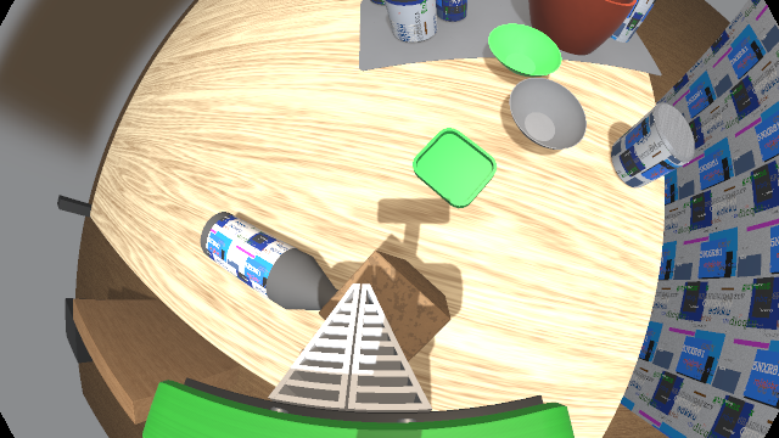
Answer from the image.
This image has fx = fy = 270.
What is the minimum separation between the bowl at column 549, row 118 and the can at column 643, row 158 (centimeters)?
Approximately 6.2 cm.
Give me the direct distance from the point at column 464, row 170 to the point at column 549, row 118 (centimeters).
Approximately 14.6 cm.
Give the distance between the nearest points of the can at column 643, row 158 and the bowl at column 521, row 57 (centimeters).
Approximately 12.3 cm.
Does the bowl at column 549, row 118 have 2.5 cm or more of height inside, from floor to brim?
Yes.
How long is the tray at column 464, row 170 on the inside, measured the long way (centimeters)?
Approximately 7.6 cm.
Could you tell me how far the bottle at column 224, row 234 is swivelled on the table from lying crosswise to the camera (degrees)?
Approximately 22 degrees.
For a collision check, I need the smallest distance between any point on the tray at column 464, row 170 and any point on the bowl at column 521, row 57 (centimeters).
Approximately 11.2 cm.
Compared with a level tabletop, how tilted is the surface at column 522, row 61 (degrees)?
Approximately 2 degrees.
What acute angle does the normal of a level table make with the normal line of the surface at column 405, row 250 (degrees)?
Approximately 0 degrees.
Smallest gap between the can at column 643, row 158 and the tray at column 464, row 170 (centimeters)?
Approximately 17.6 cm.
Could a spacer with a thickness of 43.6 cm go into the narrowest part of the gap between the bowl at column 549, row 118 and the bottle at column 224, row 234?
No.
